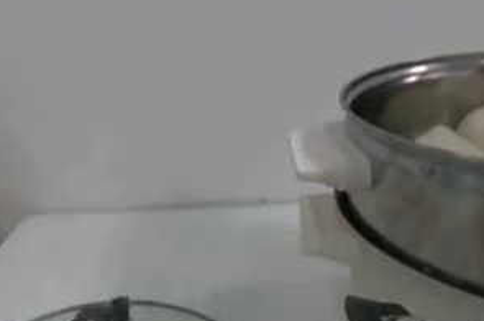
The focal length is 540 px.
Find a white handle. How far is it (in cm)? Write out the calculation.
Pixel: (330, 162)
Edges: (293, 165), (361, 152)
Span in the image = sqrt((361 - 293)**2 + (165 - 152)**2) = 69 px
Physical span ~ 4.2 cm
Depth = focal length * physical span / span in the image = 540 * 4.2 / 69 = 32.9 cm
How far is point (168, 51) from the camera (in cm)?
66.2
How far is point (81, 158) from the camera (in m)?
0.721
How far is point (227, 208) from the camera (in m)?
0.722
